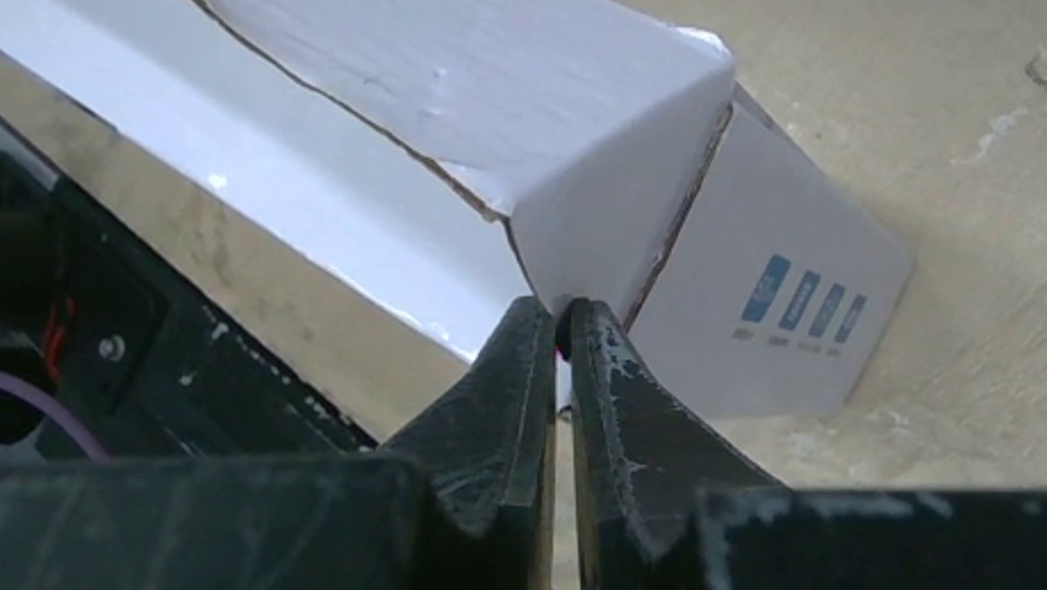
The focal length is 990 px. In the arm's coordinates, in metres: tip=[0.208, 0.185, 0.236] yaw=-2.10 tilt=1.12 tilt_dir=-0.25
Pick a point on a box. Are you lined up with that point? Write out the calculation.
Box: pixel (499, 140)
Where the gripper would land if lowered vertically: (726, 342)
Offset right in the image ~ -0.003 m
Offset up in the image ~ 0.026 m
Image right, in the arm's axes = (cos(yaw), sin(yaw)) = (cos(-2.10), sin(-2.10)) = (-0.505, -0.863)
Image up, in the arm's axes = (-sin(yaw), cos(yaw)) = (0.863, -0.505)
Move = offset right * image right + offset up * image up = -0.003 * (-0.505, -0.863) + 0.026 * (0.863, -0.505) = (0.024, -0.011) m
Target = tip + move = (0.208, 0.185) + (0.024, -0.011) = (0.232, 0.174) m
Distance to move = sqrt(0.024**2 + (-0.011)**2) = 0.026 m
Lined up (within 0.02 m)? 0.026 >= 0.02, so no
